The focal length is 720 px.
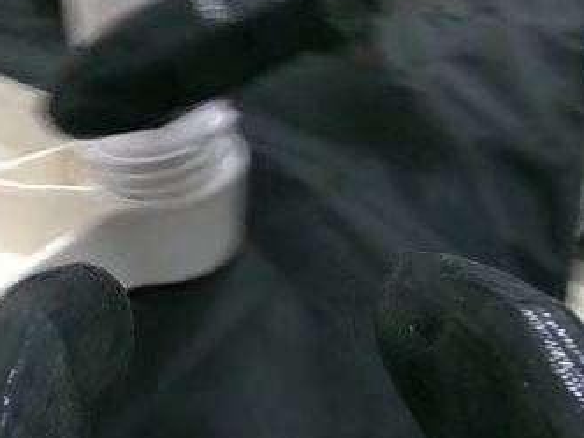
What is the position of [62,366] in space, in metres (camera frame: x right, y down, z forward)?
(-0.024, 0.015, 0.071)

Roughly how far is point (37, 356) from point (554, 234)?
217 millimetres

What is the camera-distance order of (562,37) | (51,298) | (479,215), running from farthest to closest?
(562,37) > (479,215) > (51,298)

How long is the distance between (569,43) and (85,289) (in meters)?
0.337

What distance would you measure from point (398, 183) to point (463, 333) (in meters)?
0.193

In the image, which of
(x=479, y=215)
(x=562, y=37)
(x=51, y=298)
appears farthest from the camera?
(x=562, y=37)

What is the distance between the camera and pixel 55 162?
0.217 metres

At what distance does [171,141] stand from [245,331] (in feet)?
0.199

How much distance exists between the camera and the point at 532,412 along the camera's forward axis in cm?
6.7

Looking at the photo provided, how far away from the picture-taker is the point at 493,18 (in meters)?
0.390

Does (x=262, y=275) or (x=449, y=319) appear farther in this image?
(x=262, y=275)

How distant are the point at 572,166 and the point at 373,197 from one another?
0.081m

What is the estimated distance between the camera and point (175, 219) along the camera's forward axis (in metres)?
0.200

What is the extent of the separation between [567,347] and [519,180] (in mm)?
217

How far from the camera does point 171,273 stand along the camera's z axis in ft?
0.701

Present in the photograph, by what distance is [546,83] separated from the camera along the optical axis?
33.4 cm

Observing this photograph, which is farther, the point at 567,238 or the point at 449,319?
the point at 567,238

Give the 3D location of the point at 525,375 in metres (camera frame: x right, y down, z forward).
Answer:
(0.021, 0.015, 0.069)

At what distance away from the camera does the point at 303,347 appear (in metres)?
0.204

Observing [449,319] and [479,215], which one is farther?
[479,215]

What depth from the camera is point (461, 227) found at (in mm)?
253

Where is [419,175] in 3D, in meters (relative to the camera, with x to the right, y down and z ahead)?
(0.046, -0.016, 0.275)

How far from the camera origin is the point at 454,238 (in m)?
0.248
